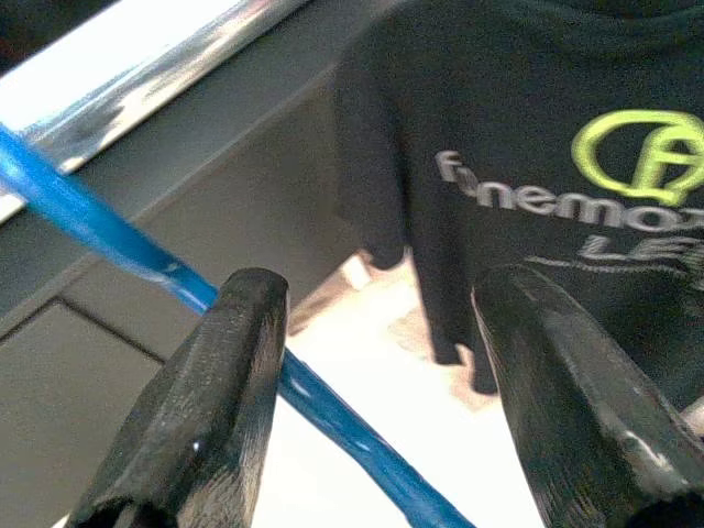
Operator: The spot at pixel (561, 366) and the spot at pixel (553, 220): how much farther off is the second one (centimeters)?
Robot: Estimated 28.5cm.
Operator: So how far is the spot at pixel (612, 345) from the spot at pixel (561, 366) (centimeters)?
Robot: ~0.9cm
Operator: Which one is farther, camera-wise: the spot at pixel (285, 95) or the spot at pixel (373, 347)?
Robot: I'd go with the spot at pixel (373, 347).
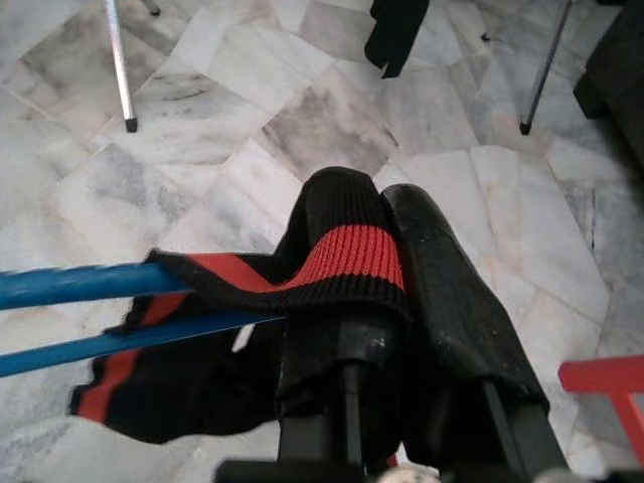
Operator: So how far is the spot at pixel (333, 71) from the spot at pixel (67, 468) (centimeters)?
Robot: ~107.9cm
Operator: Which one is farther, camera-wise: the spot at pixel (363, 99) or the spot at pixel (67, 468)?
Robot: I'd go with the spot at pixel (363, 99).
